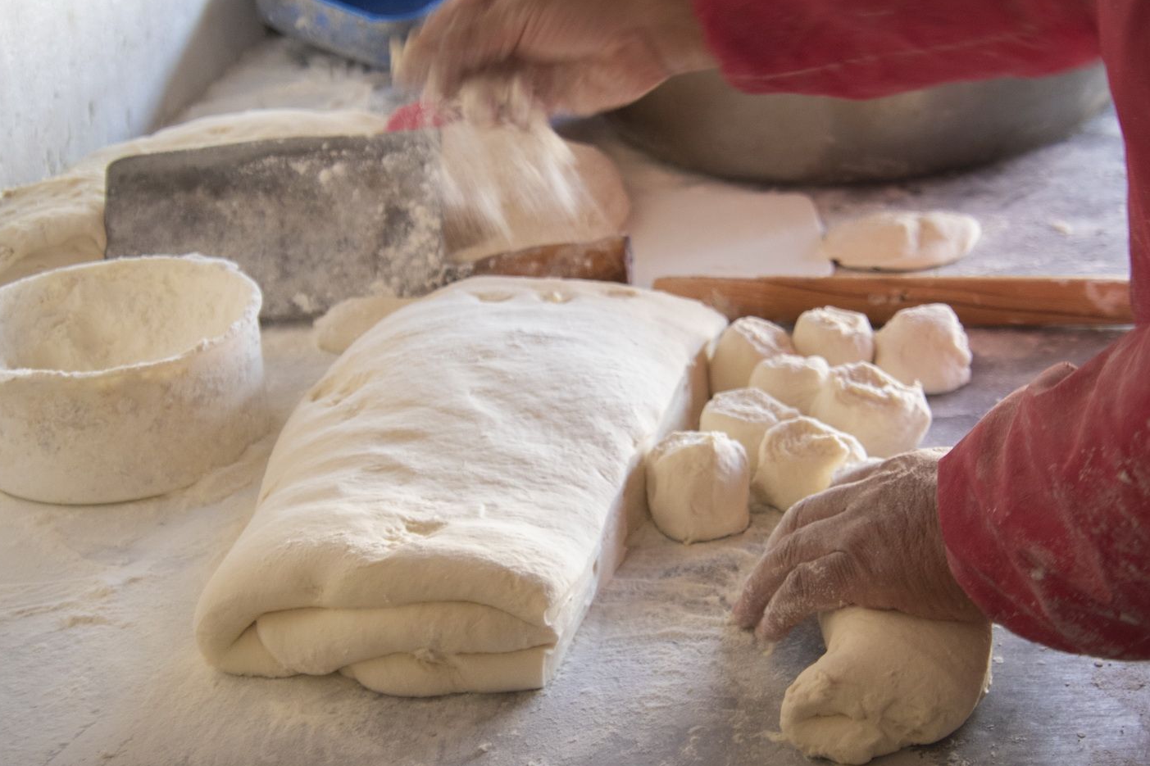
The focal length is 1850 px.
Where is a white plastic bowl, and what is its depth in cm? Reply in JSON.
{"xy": [111, 377], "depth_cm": 85.1}
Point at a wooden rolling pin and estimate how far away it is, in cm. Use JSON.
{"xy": [915, 292], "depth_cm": 101.9}
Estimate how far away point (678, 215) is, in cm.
120.8
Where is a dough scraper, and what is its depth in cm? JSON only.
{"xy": [317, 218], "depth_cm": 104.6}
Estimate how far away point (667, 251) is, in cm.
115.3
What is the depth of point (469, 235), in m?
1.079
